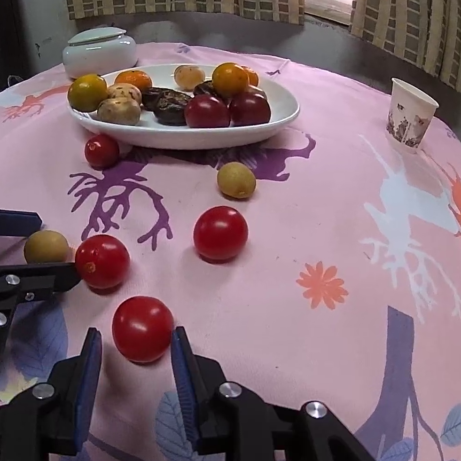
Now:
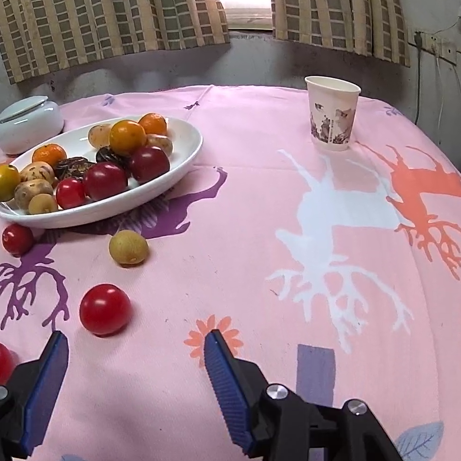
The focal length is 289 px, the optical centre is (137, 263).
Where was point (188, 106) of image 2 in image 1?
[270, 72]
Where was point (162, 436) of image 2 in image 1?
[278, 374]
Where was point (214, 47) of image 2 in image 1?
[287, 26]
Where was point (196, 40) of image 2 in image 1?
[272, 14]
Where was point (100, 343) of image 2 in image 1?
[210, 269]
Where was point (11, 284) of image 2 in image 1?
[95, 194]
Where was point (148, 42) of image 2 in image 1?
[224, 4]
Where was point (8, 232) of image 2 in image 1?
[94, 142]
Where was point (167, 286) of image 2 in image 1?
[274, 226]
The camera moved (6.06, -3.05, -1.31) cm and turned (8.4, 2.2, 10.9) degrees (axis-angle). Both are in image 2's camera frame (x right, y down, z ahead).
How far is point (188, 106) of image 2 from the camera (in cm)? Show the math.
In image 1: (270, 72)
Lens distortion: too large to triangulate
Estimated depth ≈ 43.8 cm
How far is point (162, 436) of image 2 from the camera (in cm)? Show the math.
In image 1: (278, 374)
Lens distortion: too large to triangulate
Estimated depth ≈ 12.7 cm
